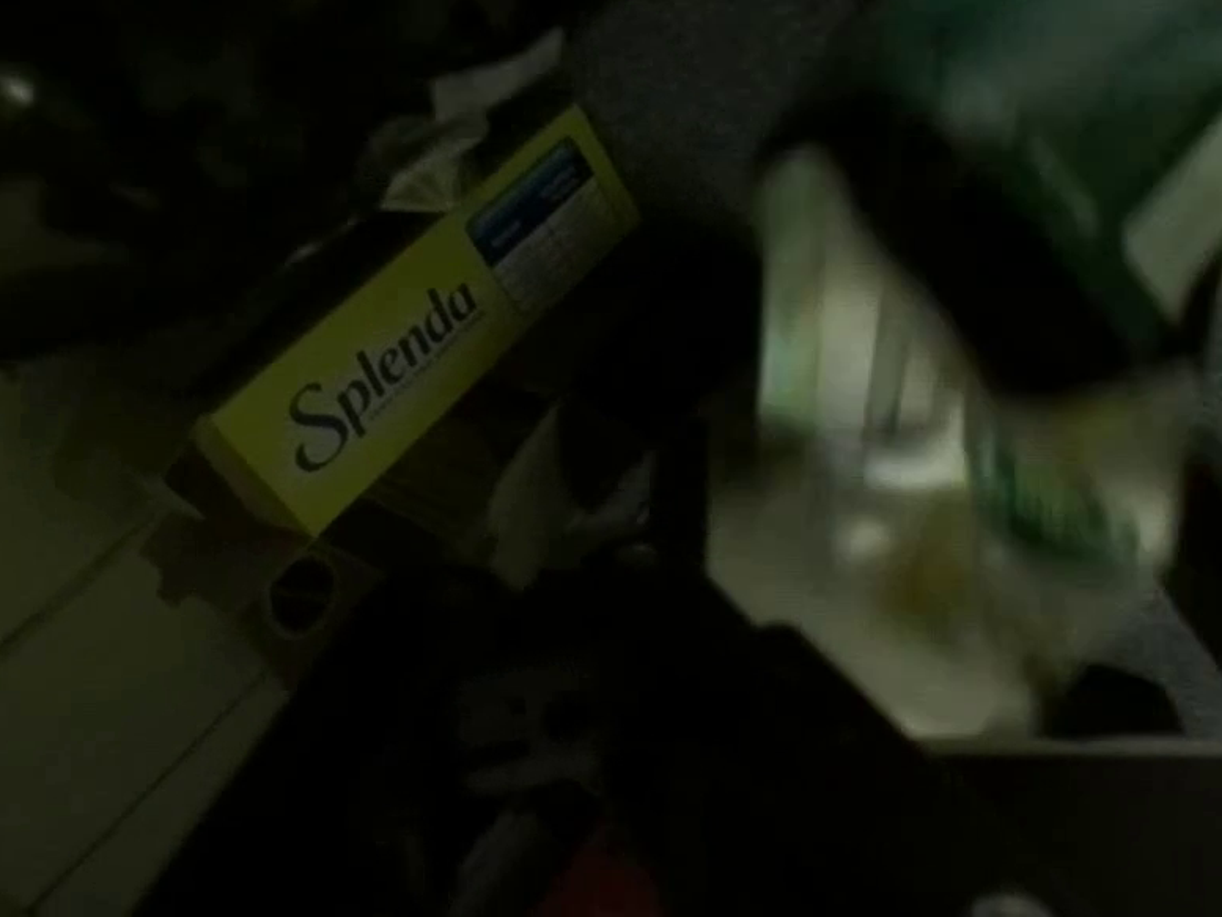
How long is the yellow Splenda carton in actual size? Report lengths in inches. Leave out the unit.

5.8

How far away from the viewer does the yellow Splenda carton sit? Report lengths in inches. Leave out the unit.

12.4

